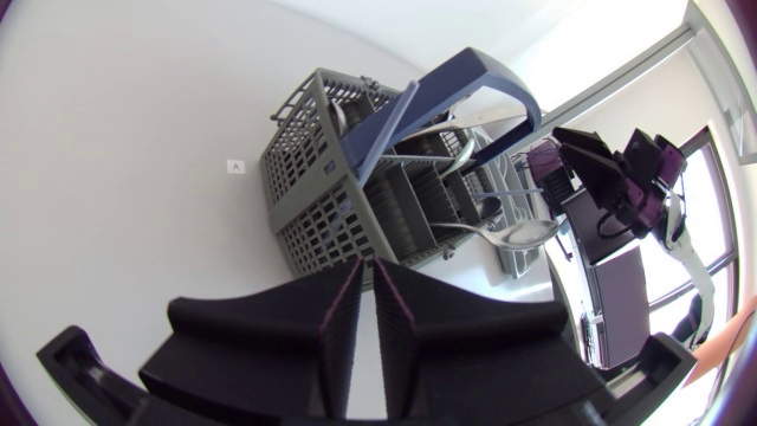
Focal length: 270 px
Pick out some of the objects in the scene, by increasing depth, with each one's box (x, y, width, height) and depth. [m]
- metal spoon: [474, 196, 29, 23], 0.278 m
- black monitor: [562, 189, 73, 76], 1.054 m

